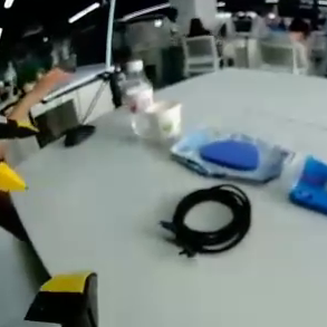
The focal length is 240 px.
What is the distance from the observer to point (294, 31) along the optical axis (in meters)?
2.098

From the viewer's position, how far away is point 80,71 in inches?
34.24

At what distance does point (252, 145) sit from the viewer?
0.408 m

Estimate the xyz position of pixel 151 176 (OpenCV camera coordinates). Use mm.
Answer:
(-22, 23, 414)

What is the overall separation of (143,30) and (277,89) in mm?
4465

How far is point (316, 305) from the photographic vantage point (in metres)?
0.160

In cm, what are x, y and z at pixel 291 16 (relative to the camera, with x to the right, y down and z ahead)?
(163.6, -215.7, 252.3)

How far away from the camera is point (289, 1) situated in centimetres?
245.6

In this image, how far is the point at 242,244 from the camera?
0.251m

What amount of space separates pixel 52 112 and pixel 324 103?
2070 millimetres

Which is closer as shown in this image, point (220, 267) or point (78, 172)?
point (220, 267)

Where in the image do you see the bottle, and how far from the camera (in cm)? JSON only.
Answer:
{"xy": [133, 96], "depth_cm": 50.4}

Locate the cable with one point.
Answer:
[212, 217]

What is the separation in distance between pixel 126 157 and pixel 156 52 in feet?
14.208

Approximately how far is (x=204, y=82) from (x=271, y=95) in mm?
323

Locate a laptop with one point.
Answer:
(76, 72)

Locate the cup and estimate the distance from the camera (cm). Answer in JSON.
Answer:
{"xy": [161, 121], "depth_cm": 46.0}

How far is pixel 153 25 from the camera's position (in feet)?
14.038

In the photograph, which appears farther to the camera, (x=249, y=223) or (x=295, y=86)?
(x=295, y=86)

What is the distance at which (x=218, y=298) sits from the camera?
20.2cm

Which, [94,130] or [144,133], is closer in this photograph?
[144,133]
